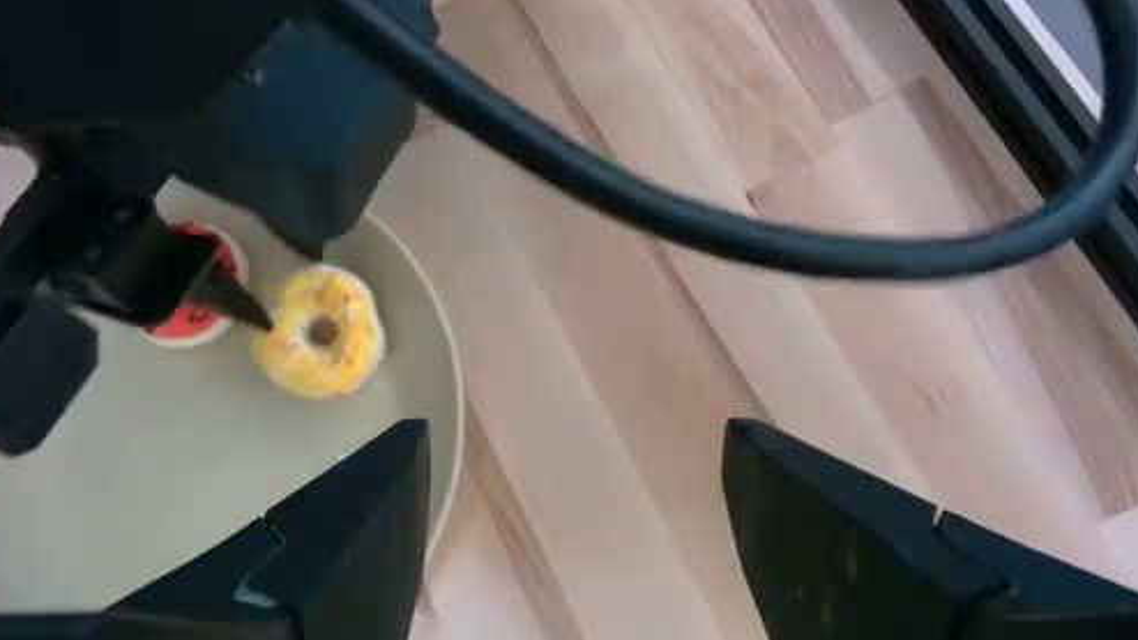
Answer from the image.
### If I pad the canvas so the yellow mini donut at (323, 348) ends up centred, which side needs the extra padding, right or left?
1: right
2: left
2

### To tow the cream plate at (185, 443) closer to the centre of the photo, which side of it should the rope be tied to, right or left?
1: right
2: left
1

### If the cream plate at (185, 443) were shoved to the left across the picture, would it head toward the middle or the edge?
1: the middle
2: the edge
2

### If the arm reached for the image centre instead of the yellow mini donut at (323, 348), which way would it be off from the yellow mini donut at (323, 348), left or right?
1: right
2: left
1

